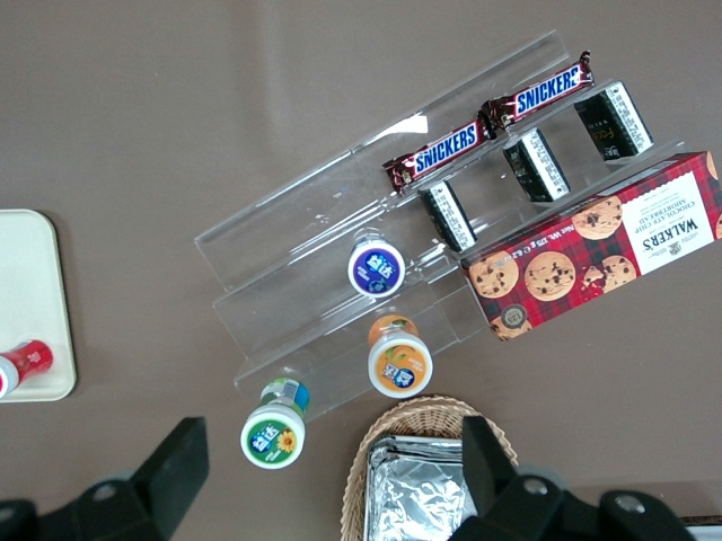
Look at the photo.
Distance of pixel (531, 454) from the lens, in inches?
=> Close to 24.9 in.
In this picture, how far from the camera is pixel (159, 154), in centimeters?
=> Around 56.1 cm.
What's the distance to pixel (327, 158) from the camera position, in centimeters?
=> Roughly 55.9 cm.
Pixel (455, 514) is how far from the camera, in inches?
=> Its depth is about 22.6 in.
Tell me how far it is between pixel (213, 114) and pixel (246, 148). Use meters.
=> About 0.056 m, straight-line.
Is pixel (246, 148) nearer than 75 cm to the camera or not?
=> Yes.
